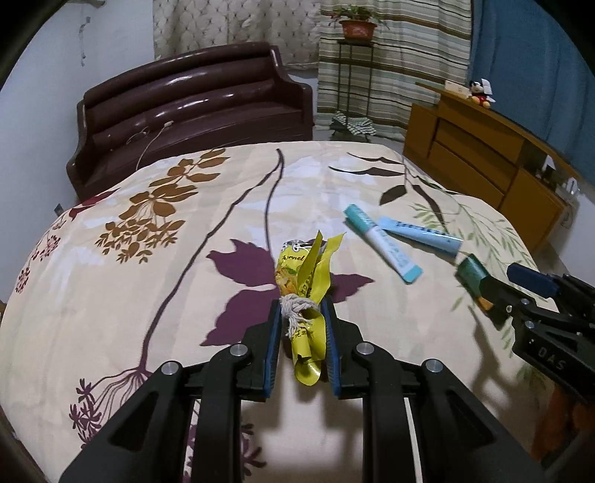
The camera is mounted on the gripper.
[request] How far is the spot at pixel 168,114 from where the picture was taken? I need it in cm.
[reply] Roughly 134.8 cm.
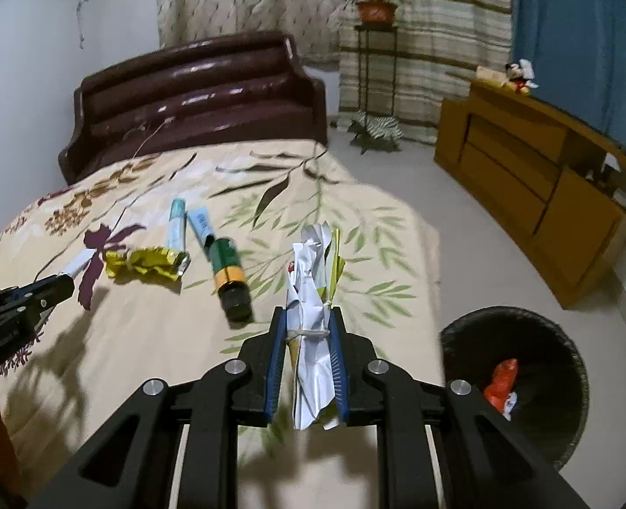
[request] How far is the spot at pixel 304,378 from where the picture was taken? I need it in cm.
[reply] Roughly 9.2 cm.
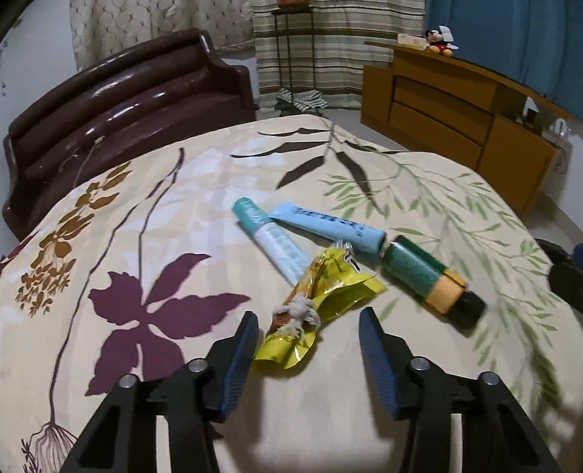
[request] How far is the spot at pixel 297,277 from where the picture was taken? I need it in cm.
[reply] Roughly 14.5 cm.
